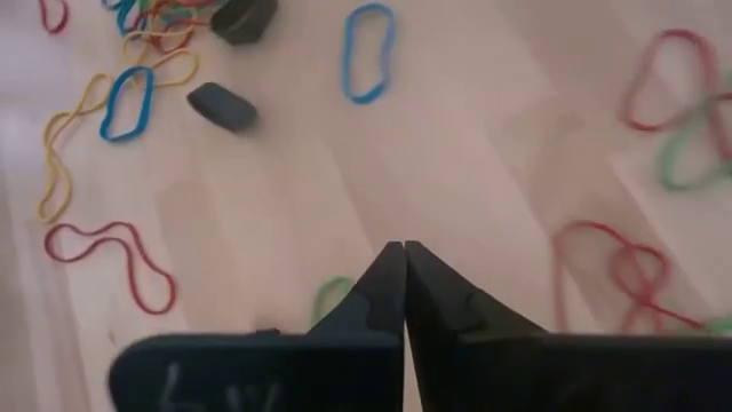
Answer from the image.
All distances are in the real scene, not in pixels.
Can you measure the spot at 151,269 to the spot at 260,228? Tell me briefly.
roughly 9.2 cm

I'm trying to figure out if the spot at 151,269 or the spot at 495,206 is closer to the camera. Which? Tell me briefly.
Going with the spot at 495,206.

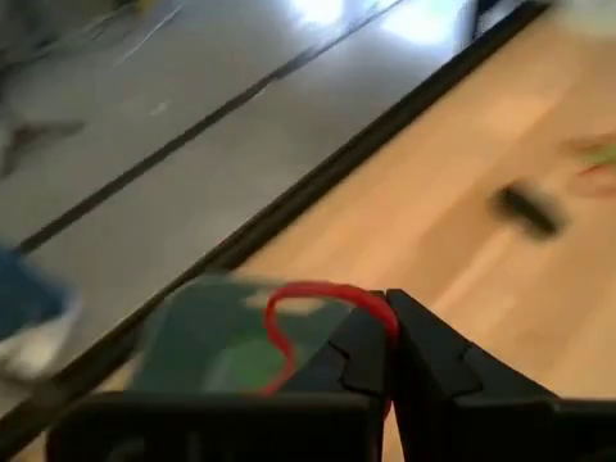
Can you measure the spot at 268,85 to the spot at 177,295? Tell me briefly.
roughly 170.5 cm

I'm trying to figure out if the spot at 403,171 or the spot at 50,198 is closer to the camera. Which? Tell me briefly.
Going with the spot at 403,171.

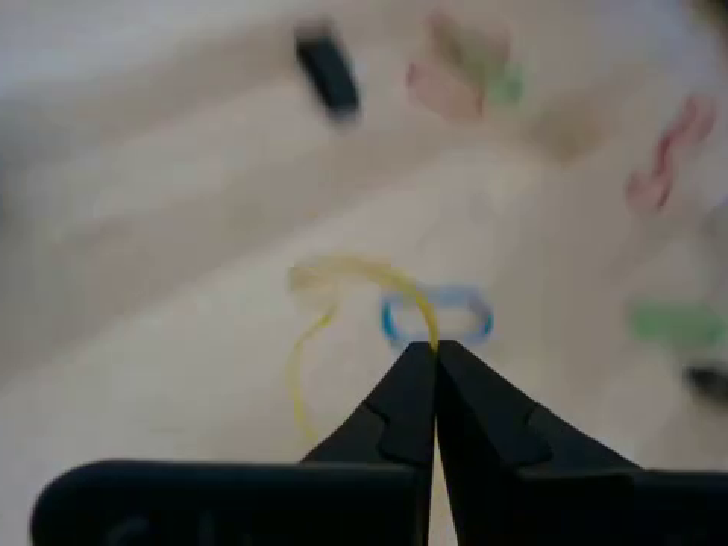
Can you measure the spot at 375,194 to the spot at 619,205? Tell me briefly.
roughly 19.9 cm

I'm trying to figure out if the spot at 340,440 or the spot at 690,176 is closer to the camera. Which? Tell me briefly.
Going with the spot at 340,440.

